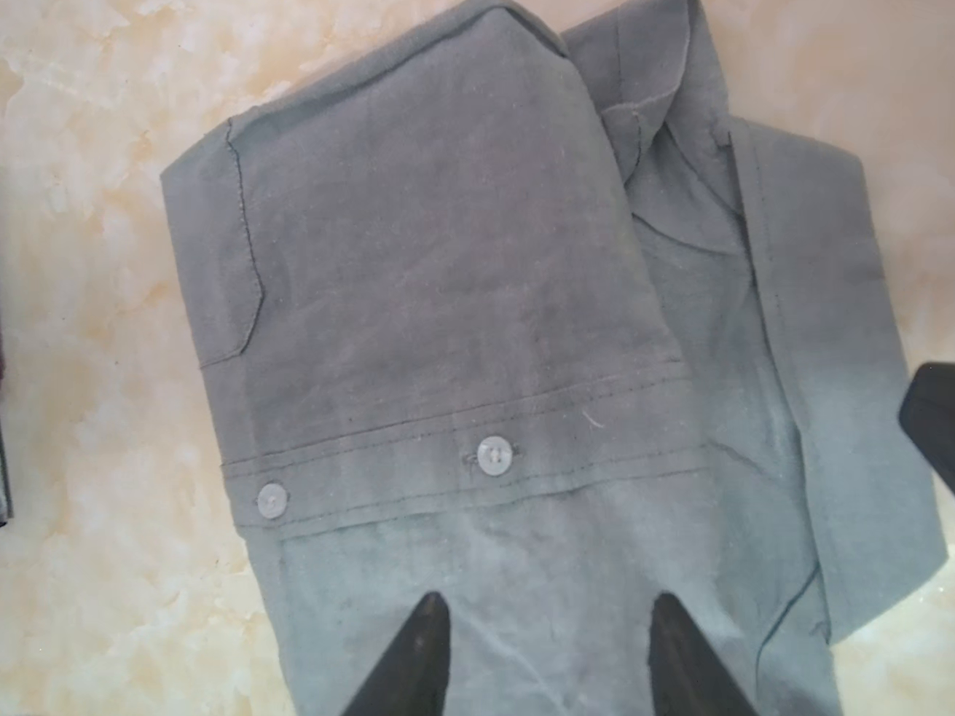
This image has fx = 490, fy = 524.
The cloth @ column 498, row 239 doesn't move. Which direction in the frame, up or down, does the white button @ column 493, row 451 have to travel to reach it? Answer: Up.
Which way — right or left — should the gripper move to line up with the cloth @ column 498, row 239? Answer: Left.
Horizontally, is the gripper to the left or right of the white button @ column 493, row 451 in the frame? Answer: Right.
